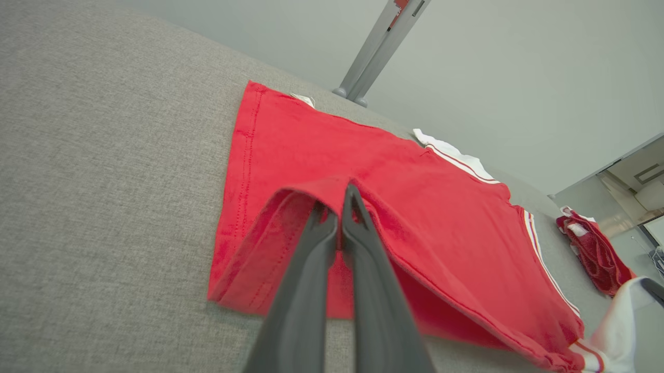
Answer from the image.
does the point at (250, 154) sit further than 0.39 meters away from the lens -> No.
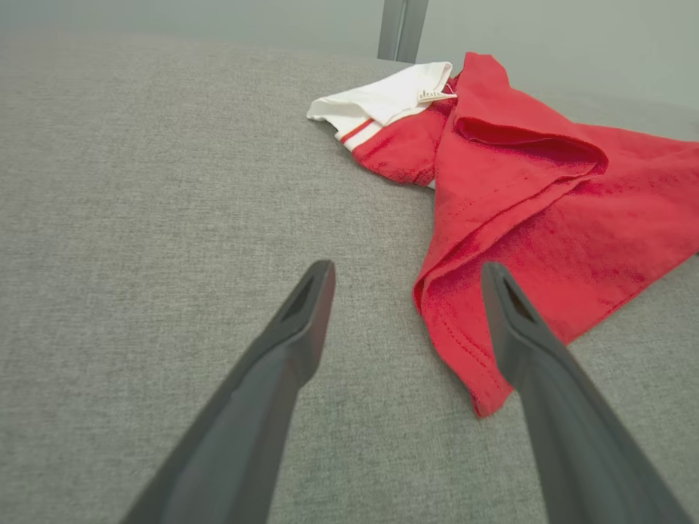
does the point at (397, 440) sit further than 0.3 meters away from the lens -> No.
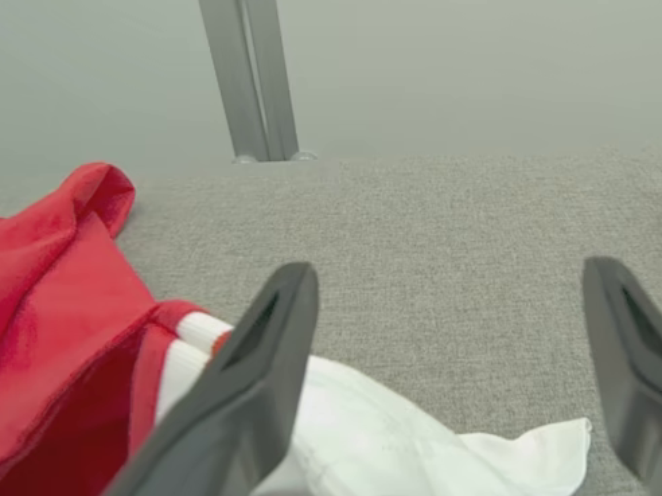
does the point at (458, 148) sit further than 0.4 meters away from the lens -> Yes.
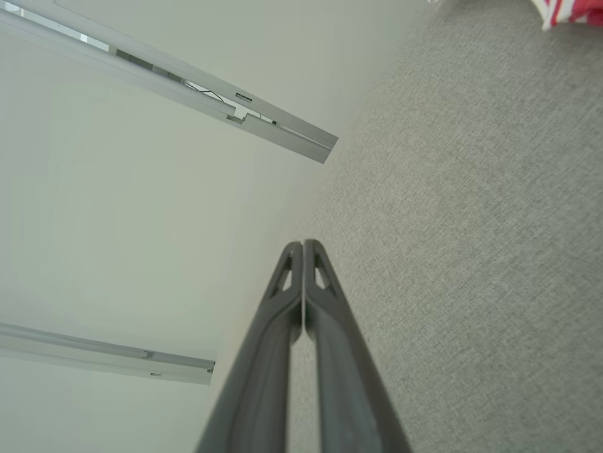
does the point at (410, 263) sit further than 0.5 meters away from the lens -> No.
